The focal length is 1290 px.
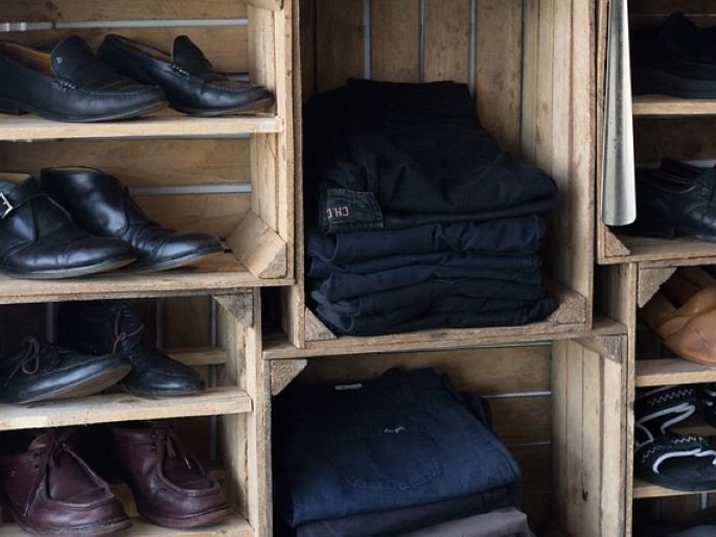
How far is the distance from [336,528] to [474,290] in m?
0.49

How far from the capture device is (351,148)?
2355 millimetres

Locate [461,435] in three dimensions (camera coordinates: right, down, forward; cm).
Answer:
(20, 32, 249)

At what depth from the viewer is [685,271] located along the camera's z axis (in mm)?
2712

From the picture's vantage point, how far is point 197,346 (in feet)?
8.72

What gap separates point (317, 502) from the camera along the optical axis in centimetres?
231

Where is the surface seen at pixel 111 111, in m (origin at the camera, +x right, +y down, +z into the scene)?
(-0.42, -0.26, 2.17)

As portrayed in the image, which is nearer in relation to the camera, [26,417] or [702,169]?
[26,417]

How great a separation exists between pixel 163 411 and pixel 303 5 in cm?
86

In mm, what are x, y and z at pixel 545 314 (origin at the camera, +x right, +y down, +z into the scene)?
(348, 86, 2390)

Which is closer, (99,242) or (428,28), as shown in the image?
(99,242)

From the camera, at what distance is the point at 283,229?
7.41 ft

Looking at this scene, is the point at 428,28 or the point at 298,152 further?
the point at 428,28

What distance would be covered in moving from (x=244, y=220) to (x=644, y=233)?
79 cm

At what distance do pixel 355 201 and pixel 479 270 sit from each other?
0.26m

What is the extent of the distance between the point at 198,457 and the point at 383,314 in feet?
2.15

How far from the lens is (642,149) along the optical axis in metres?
2.76

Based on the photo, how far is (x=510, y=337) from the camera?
236 centimetres

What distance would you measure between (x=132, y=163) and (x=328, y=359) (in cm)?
58

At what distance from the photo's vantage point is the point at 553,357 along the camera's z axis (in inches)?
111

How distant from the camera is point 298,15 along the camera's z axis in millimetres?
2164
